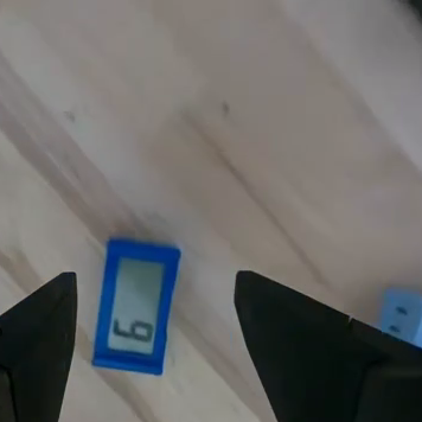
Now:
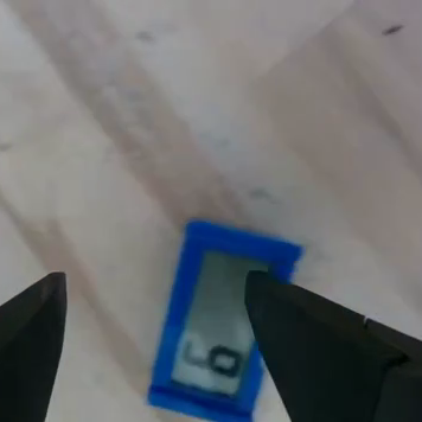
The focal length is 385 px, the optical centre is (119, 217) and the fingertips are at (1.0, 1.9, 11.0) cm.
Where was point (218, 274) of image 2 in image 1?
[130, 272]
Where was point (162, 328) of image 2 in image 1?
[98, 313]
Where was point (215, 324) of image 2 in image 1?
[131, 306]
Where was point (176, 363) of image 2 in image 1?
[109, 336]
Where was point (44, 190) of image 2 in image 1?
[8, 225]
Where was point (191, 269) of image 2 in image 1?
[113, 271]
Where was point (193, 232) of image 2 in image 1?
[112, 246]
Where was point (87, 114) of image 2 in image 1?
[33, 170]
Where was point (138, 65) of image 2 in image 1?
[67, 136]
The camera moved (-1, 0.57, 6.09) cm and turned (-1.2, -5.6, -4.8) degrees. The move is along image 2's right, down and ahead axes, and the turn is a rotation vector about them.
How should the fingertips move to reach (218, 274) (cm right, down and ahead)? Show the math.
In image 1: (130, 272)
Lens distortion: small
Corrected for the turn = (130, 272) rotated by (1.2, 5.6, 4.8) degrees = (163, 266)
Disparity in x = 163 − 218 = -55 px
Pixels from centre = 163 − 119 = 44 px
Depth = (focal length × move right − pixels from centre × move ahead) ÷ disparity = (385 × (-1) − 44 × 6.09) ÷ (-55) = (-385 − 267.96) ÷ (-55) = -652.96 ÷ (-55) = 11.9 cm
Right of the camera = (x − centre x) × depth ÷ focal length = (218 − 119) × 11.9 ÷ 385 = 3.1 cm
Down from the camera = (y − centre y) × depth ÷ focal length = (274 − 217) × 11.9 ÷ 385 = 1.8 cm
Offset = (right, down, depth) − fingertips = (3.1, 1.8, 11.9) − (1.0, 1.9, 11.0) = (2.1, -0.1, 0.9) cm
Is that point where the fingertips would close? maybe
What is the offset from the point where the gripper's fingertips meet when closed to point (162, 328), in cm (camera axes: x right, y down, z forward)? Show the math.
In image 1: (98, 313)
Lens distortion: small
Corrected for the turn = (98, 313) rotated by (1.2, 5.6, 4.8) degrees = (128, 304)
Disparity in x = 128 − 162 = -34 px
Pixels from centre = 128 − 119 = 9 px
Depth = (focal length × move right − pixels from centre × move ahead) ÷ disparity = (385 × (-1) − 9 × 6.09) ÷ (-34) = (-385 − 54.81) ÷ (-34) = -439.81 ÷ (-34) = 12.9 cm
Right of the camera = (x − centre x) × depth ÷ focal length = (162 − 119) × 12.9 ÷ 385 = 1.4 cm
Down from the camera = (y − centre y) × depth ÷ focal length = (328 − 217) × 12.9 ÷ 385 = 3.7 cm
Offset = (right, down, depth) − fingertips = (1.4, 3.7, 12.9) − (1.0, 1.9, 11.0) = (0.4, 1.8, 1.9) cm
Is that point where the fingertips would close? no
